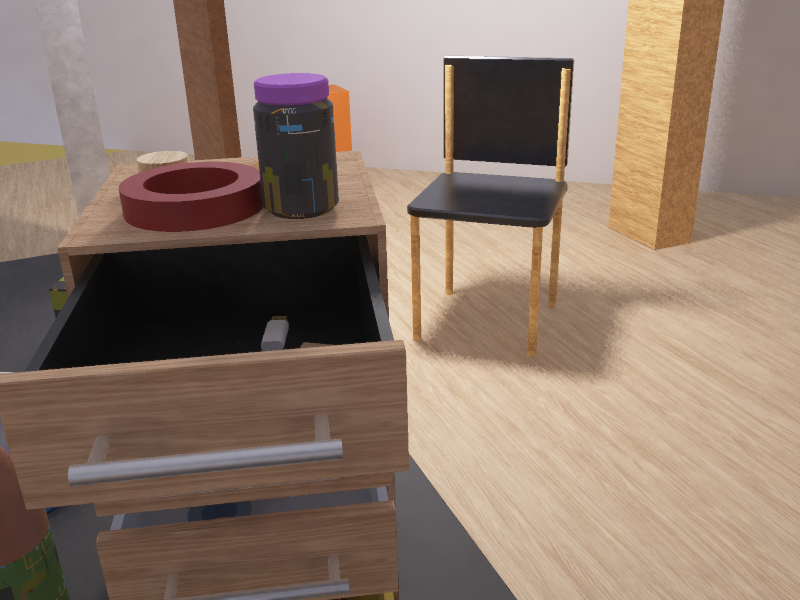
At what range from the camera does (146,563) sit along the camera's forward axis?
1.946ft

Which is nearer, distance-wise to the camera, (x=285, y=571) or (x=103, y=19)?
(x=285, y=571)

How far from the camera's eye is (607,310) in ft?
9.085

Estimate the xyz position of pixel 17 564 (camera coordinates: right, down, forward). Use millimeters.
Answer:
(-298, 206, 616)

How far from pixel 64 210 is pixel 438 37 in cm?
209.7

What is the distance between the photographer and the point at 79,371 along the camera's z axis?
0.428 metres

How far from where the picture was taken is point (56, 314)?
1025 mm

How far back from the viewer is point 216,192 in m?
0.610

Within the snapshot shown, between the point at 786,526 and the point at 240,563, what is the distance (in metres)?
1.545

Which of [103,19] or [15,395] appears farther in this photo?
[103,19]

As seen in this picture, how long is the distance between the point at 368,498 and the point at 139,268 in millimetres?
296

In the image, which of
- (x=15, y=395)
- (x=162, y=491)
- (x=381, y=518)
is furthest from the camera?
(x=381, y=518)

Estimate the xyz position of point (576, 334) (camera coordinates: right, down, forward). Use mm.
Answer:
(583, 114, 2612)

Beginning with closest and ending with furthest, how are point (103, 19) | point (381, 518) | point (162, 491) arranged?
point (162, 491) < point (381, 518) < point (103, 19)

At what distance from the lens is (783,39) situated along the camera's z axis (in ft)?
11.779

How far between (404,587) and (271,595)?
23.3cm

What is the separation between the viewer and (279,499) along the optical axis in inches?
29.28

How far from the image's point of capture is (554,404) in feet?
7.325

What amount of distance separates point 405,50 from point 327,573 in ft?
12.764

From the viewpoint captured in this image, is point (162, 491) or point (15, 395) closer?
point (15, 395)

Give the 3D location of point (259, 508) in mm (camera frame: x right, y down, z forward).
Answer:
(-130, 193, 733)

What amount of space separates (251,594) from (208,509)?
0.501ft

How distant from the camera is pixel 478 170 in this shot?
4329 millimetres
